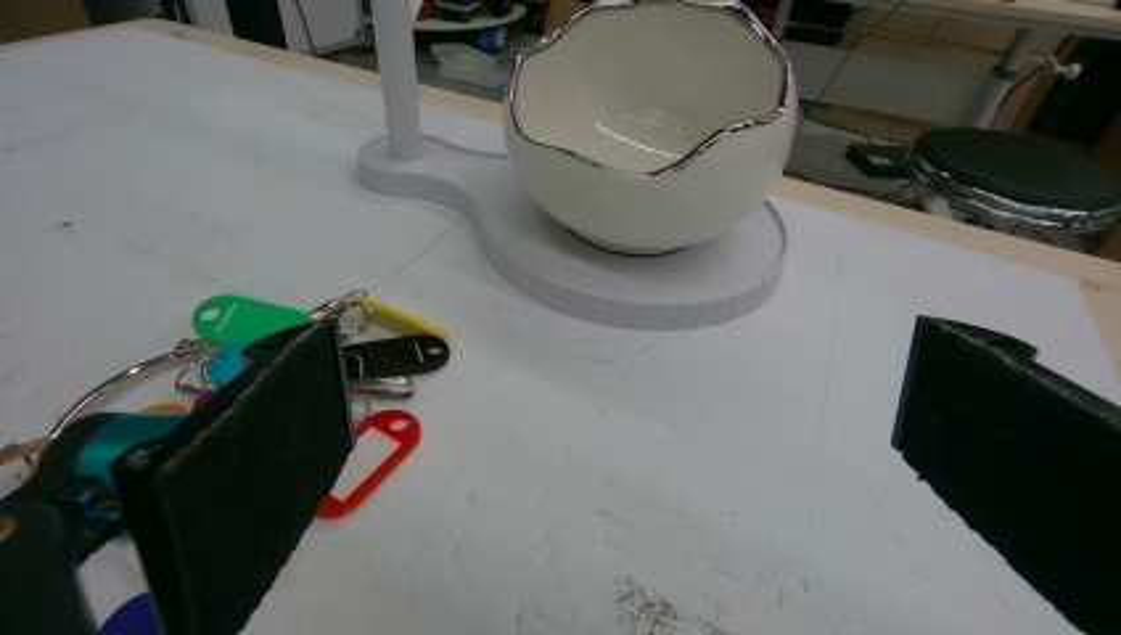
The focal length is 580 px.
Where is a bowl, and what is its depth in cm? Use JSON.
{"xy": [651, 99], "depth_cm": 30.6}
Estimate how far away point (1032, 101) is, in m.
1.84
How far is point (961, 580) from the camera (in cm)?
17.9
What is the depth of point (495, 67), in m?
2.52
